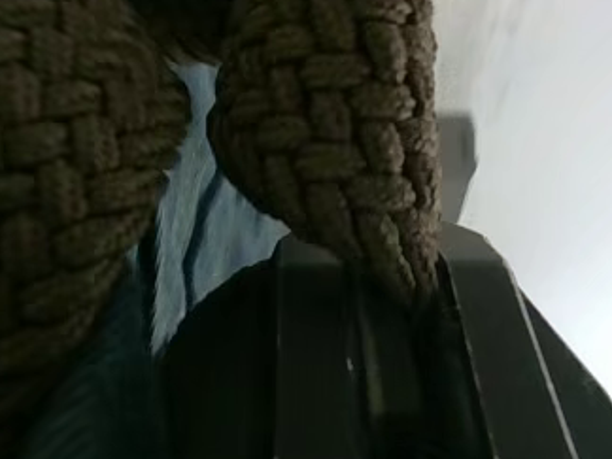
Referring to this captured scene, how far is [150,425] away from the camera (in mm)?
63

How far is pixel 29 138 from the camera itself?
0.212ft

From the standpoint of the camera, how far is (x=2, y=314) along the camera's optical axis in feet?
0.20

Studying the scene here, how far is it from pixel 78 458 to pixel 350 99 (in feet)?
0.13

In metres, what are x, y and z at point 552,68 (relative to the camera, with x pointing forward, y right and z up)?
(0.840, 0.284, 0.186)

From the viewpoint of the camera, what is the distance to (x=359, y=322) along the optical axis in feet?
0.23

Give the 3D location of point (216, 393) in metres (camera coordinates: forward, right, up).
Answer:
(0.064, -0.008, -0.014)

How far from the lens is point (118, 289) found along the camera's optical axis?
0.07 meters

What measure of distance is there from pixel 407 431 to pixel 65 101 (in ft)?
0.14

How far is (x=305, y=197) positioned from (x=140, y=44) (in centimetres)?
2.3

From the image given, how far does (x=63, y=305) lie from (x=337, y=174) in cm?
2.7

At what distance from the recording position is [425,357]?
0.222ft

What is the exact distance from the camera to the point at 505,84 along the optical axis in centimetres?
86.1

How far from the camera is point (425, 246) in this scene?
0.231 feet

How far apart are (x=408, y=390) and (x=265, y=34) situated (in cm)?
3.7

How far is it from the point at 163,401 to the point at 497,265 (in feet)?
0.11

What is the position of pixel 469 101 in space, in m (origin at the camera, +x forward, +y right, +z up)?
(0.885, 0.197, 0.155)

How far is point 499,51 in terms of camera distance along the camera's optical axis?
0.82m
